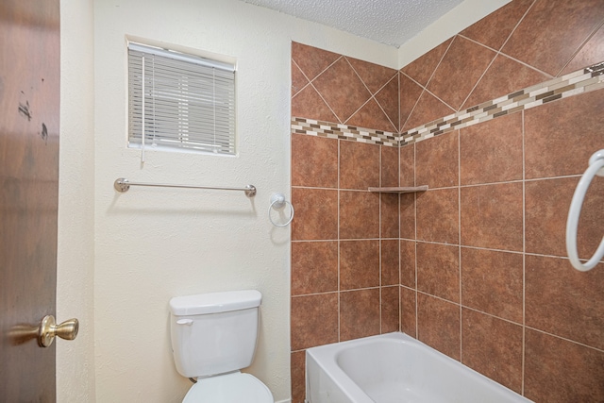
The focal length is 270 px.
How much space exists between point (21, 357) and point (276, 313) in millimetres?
1229

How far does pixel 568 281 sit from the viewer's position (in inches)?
41.9

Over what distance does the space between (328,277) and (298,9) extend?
1.61 meters

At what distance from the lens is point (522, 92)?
1.23 meters

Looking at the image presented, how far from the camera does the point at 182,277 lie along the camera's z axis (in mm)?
1355

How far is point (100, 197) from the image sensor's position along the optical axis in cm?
123

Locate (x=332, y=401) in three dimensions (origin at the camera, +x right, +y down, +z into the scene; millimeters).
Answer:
(152, 991, 1329)

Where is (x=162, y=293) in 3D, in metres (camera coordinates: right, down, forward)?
(-0.68, 0.45, 1.32)

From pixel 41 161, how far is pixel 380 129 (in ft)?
5.80

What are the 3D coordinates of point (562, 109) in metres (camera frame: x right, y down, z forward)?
(1.07, -0.37, 1.10)

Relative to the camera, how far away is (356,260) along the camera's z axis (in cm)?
175

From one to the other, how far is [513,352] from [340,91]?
1665 millimetres

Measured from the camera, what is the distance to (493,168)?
4.39 ft

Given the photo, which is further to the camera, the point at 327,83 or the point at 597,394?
the point at 327,83

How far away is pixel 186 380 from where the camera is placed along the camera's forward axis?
1.35m

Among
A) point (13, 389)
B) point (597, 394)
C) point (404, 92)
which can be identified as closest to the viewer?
point (13, 389)

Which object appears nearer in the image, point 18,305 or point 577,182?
point 18,305

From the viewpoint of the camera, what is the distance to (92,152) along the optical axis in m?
1.19

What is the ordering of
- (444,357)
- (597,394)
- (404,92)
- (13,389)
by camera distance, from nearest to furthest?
(13,389), (597,394), (444,357), (404,92)

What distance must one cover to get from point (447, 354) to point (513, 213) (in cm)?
89

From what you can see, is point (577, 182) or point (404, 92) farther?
point (404, 92)

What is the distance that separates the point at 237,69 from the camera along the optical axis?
4.93ft

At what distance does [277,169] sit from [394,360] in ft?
4.67
